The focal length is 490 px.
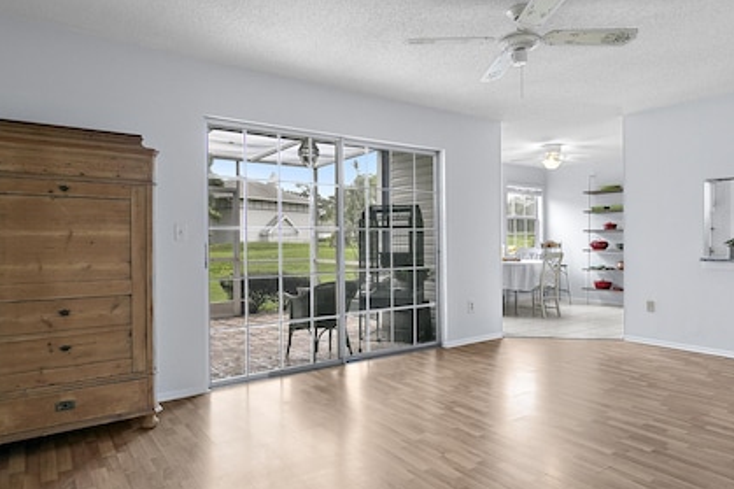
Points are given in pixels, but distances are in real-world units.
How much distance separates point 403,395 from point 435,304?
177cm

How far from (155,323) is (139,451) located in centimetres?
85

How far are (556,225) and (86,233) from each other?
8.74 meters

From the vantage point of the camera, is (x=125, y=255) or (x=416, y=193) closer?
(x=125, y=255)

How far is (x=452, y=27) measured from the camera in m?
3.16

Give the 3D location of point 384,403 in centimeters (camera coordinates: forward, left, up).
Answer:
(342, -12, -110)

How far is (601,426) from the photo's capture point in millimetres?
2987

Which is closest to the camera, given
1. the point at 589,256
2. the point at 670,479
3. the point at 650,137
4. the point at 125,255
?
the point at 670,479

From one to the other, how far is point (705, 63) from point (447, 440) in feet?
11.6

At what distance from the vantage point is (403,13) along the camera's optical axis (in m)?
2.95

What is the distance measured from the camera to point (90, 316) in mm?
2785

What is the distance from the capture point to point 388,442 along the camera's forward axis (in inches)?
109

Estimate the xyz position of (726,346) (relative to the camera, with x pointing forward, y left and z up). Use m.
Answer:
(4.78, -3.46, -0.97)

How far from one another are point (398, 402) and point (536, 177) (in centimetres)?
739

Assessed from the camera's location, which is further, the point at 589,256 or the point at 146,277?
the point at 589,256

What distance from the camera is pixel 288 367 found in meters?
4.25

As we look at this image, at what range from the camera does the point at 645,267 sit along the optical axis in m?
5.36

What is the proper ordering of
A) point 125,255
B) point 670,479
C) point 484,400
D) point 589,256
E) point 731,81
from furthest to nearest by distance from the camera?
point 589,256 > point 731,81 > point 484,400 > point 125,255 > point 670,479

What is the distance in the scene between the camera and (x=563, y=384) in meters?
3.83

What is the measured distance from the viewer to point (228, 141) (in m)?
3.90

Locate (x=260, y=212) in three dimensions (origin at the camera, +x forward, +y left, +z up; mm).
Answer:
(4051, 891, 268)

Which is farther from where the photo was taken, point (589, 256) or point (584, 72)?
point (589, 256)

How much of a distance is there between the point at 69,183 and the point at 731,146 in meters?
5.54
